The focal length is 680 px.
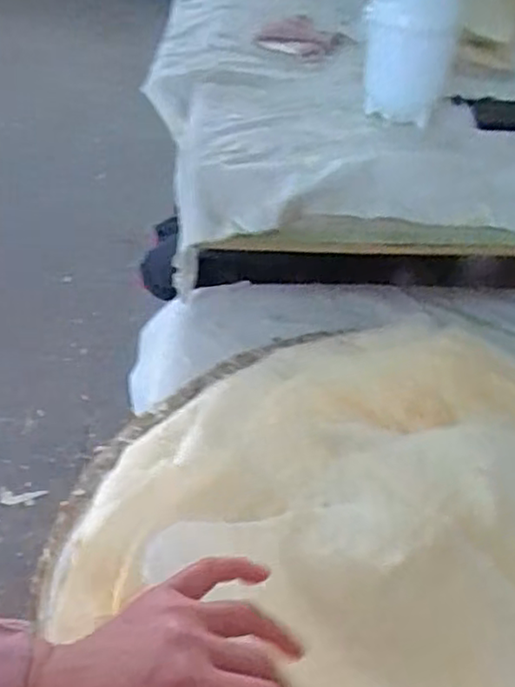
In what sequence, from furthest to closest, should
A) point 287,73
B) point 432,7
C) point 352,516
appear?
point 287,73 > point 432,7 > point 352,516

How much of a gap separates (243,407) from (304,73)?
582 millimetres

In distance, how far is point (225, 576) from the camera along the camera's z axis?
361 mm

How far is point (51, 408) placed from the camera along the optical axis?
1.744m

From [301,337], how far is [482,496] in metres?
0.322

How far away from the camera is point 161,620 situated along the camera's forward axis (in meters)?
0.318

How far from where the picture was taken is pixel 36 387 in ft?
5.932

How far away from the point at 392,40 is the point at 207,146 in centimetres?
27.9

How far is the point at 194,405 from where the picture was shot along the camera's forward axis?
72.2 cm

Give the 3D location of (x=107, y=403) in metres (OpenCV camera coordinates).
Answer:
(-0.396, 0.160, 1.783)

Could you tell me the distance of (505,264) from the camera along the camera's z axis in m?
0.917

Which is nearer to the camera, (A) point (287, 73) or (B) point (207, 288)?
(B) point (207, 288)

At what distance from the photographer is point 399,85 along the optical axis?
2.972ft

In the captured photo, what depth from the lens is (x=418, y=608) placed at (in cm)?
52.2

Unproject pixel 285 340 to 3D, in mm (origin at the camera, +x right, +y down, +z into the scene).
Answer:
(35, -2, 853)

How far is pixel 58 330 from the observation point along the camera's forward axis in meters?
1.945

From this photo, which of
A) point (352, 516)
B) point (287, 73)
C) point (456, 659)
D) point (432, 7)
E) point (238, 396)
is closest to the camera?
point (456, 659)

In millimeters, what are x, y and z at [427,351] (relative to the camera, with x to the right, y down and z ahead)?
(191, 10, 759)

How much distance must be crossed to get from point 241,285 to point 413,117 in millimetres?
317

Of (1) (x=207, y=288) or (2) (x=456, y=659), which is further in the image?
(1) (x=207, y=288)

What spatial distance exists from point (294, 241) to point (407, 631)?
1.426 feet

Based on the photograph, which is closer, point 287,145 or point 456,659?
point 456,659

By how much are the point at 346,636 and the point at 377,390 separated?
0.915ft
